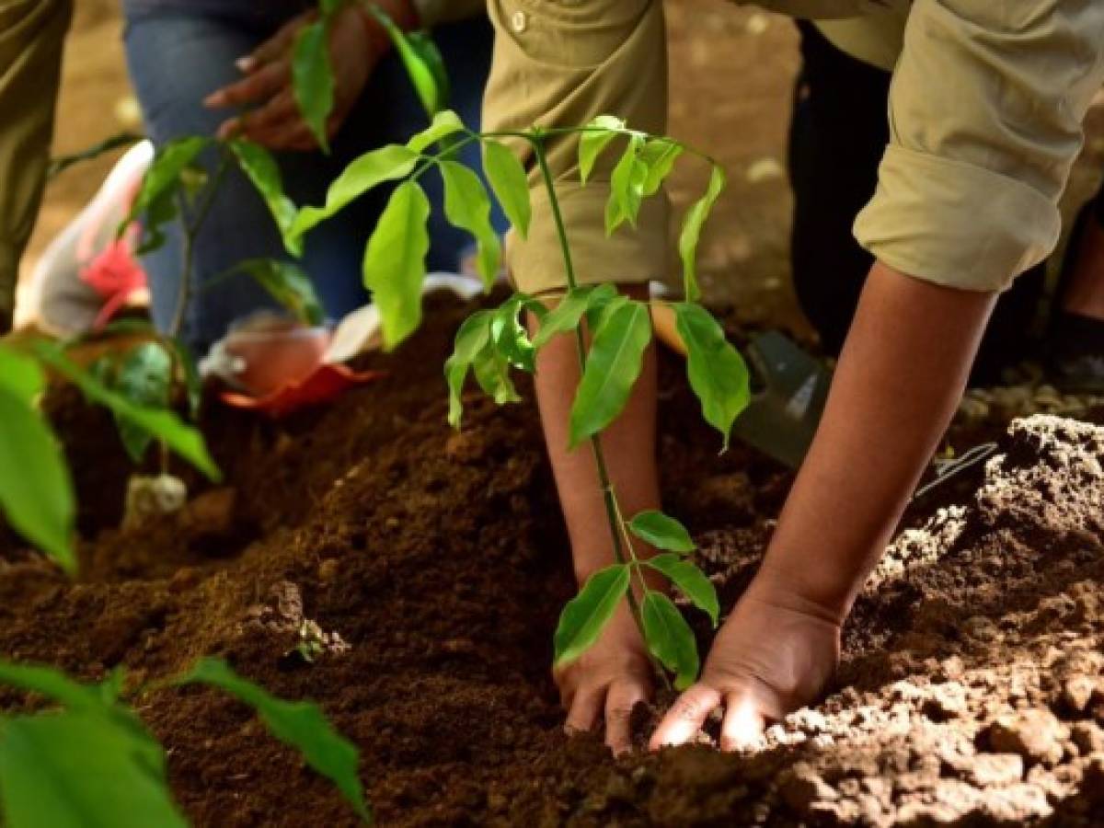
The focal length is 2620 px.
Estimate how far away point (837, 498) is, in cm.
188.6
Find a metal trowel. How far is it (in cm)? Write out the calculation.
Pixel: (772, 391)
Edge pixels: (652, 303), (813, 431)
Size in the image = sqrt((813 - 652)^2 + (431 - 303)^2) = 206 px
Real size: about 18.1 cm
Depth = focal length * real size / size in the image = 2620 * 18.1 / 206 = 230.2 cm
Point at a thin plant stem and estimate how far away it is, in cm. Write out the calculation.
Pixel: (595, 440)
Edge pixels: (537, 139), (666, 686)
Size in the image = sqrt((666 - 537)^2 + (686 - 139)^2) = 562 px
Real size: about 39.3 cm
Depth = focal length * real size / size in the image = 2620 * 39.3 / 562 = 183.2 cm
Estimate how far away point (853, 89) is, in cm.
255.8
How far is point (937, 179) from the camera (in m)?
1.82
